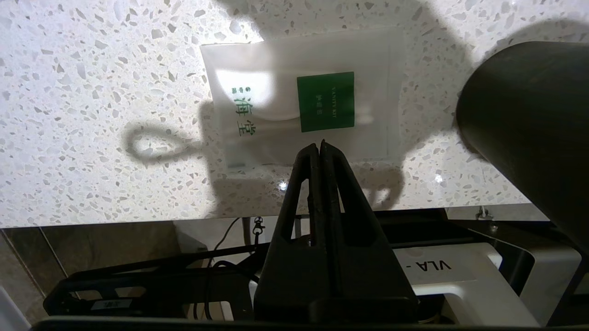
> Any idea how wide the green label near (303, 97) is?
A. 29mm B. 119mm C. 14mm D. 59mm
A
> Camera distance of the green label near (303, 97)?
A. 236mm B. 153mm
B
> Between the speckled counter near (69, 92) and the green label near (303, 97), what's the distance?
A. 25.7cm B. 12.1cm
B
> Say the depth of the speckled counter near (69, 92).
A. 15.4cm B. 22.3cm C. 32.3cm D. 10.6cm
A
